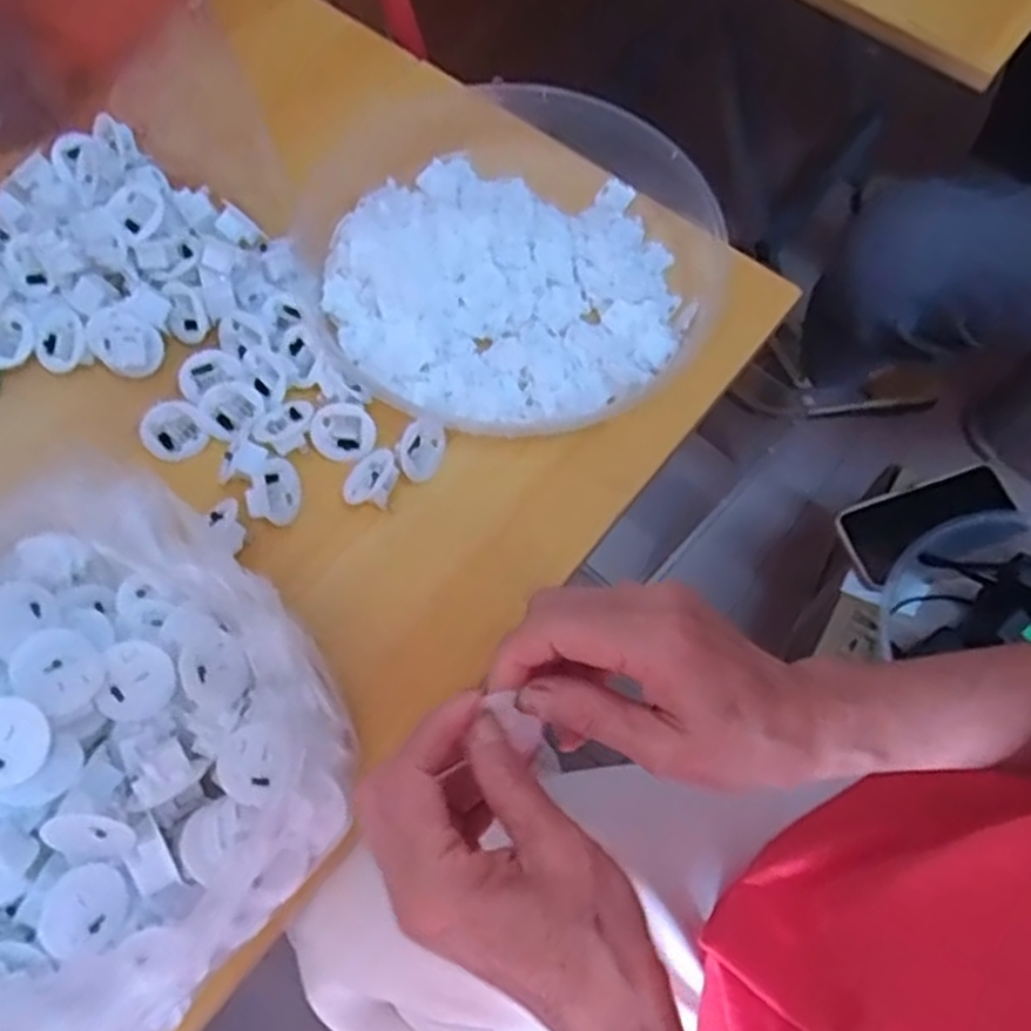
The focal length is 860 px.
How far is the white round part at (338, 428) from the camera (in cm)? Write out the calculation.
Endpoints: (309, 432), (376, 432)
True size ≈ 3.5 cm
Size in pixels = 376 − 309 = 67 px
Distance = focal length × true size / size in pixels = 860 × 3.5 / 67 = 44.9 cm
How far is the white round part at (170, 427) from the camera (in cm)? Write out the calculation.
Endpoints: (139, 433), (210, 433)
True size ≈ 3.7 cm
Size in pixels = 210 − 139 = 71 px
Distance = focal length × true size / size in pixels = 860 × 3.7 / 71 = 44.8 cm
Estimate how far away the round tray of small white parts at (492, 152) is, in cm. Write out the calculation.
Endpoints: (290, 237), (727, 237)
True size ≈ 25.1 cm
Size in pixels = 727 − 290 = 437 px
Distance = focal length × true size / size in pixels = 860 × 25.1 / 437 = 49.4 cm
